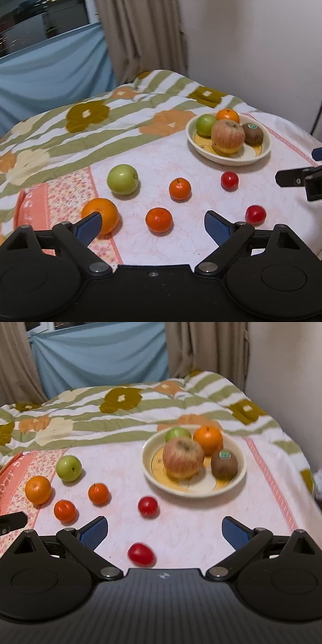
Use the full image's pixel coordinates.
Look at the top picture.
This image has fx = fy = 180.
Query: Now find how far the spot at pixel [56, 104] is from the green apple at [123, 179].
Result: 54.1 in
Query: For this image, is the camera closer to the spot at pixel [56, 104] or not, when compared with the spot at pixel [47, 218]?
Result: no
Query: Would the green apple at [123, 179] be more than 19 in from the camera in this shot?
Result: no
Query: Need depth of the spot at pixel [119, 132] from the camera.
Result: 32.9 in
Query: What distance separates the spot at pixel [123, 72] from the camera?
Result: 51.4 in
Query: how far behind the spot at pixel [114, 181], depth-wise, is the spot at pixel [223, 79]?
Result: 36.5 in
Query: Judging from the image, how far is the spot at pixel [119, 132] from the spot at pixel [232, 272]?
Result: 32.7 in
